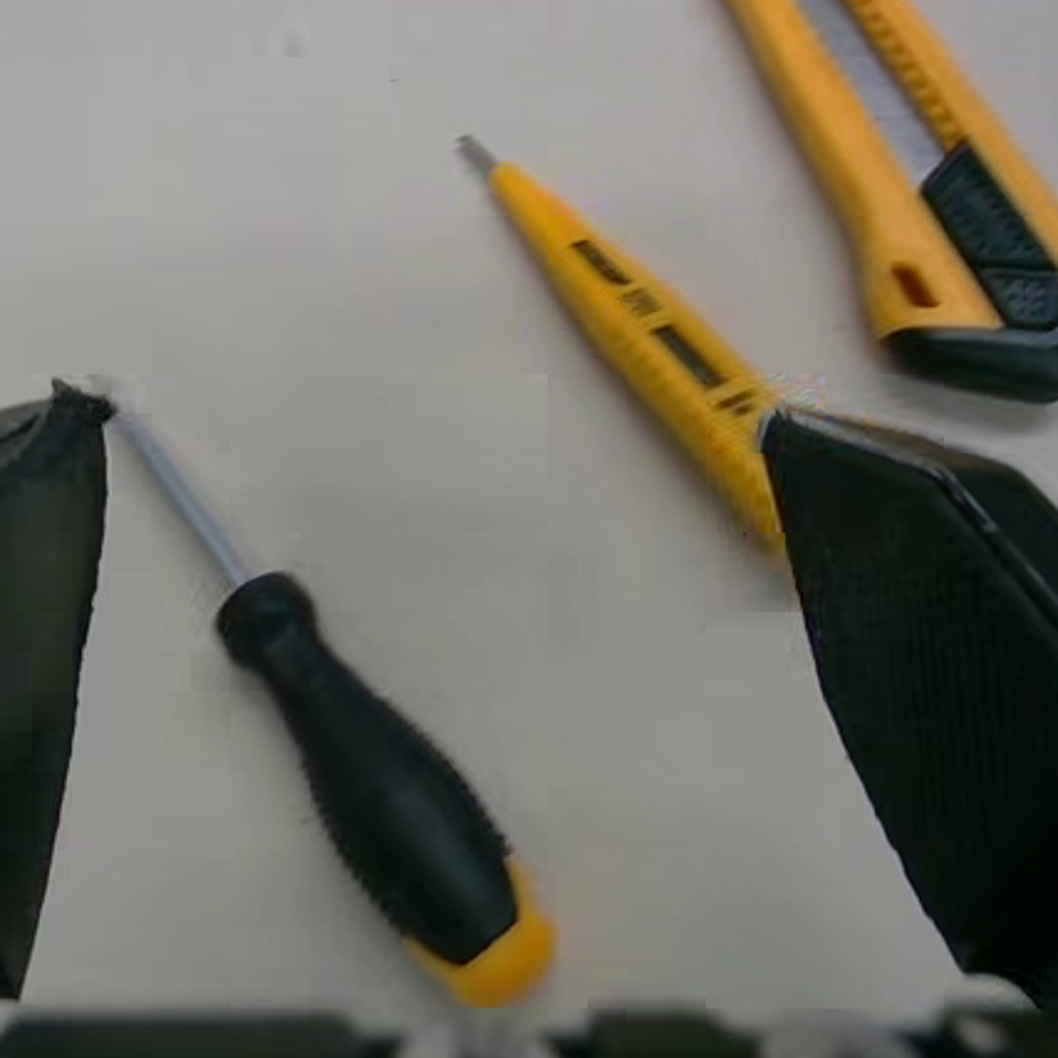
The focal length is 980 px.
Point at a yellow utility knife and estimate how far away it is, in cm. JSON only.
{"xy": [979, 271], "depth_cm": 17.4}
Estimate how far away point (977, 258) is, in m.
0.175
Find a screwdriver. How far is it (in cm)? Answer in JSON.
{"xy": [407, 826], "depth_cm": 15.5}
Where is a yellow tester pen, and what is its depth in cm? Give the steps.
Location: (682, 370)
Opposite edges: (607, 355), (678, 297)
Size in pixels = √((678 − 607)² + (355 − 297)²) = 92 px
True size ≈ 1.8 cm
Depth = focal length × true size / size in pixels = 980 × 1.8 / 92 = 19.2 cm
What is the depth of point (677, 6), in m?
0.240
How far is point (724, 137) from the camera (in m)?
0.214
